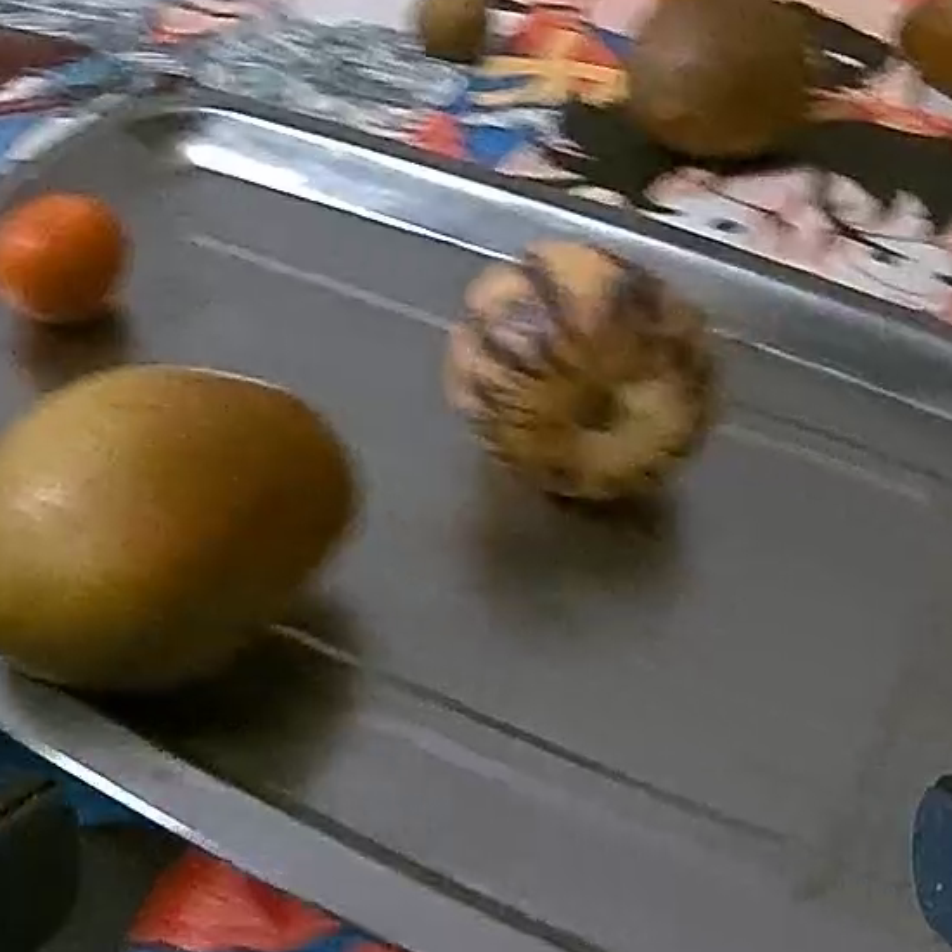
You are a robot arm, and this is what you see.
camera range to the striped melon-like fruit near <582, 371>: 9.5 inches
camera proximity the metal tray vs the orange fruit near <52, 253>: the metal tray
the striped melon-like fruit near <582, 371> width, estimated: 2.1 inches
